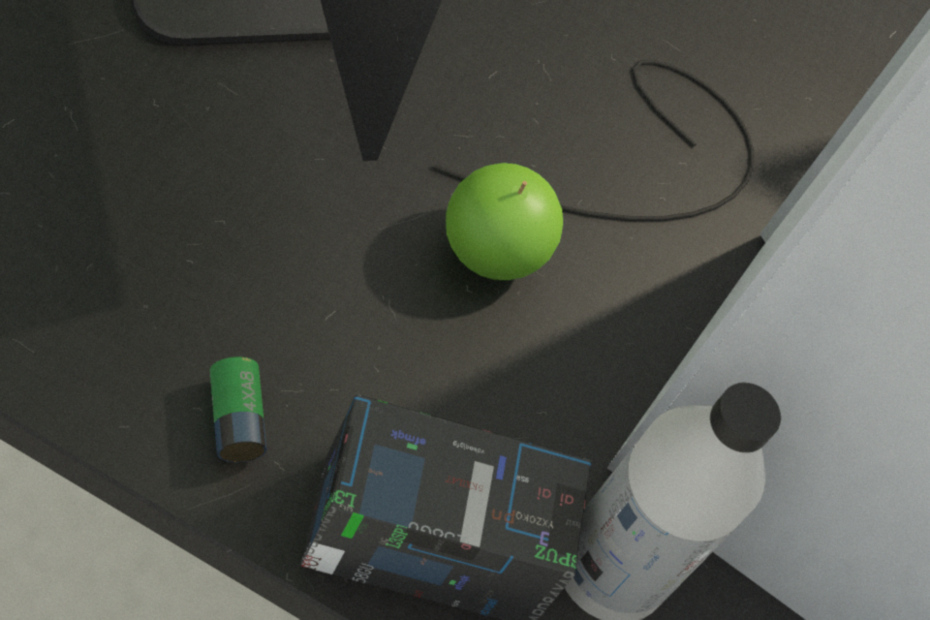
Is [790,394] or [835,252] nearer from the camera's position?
[835,252]

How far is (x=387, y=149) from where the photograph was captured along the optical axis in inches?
43.80

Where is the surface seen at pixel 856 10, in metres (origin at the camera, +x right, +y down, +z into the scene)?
(0.269, -0.206, 1.277)

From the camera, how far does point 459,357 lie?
3.458 ft

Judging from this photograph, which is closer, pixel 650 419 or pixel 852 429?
pixel 852 429

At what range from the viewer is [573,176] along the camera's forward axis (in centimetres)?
114.0

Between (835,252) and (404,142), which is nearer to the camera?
(835,252)

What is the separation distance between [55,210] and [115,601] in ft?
3.07

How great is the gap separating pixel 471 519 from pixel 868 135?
284 millimetres

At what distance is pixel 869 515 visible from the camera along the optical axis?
935 millimetres

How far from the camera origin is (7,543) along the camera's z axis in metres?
1.89

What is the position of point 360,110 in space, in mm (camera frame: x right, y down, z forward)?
(-55, -105, 978)

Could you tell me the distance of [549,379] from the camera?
3.487 feet

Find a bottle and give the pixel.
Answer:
[672, 502]

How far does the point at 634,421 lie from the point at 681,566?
0.15 metres

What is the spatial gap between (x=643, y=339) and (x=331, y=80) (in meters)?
0.24

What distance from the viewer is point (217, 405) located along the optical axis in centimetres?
97.8

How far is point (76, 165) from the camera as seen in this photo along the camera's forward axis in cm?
105.0
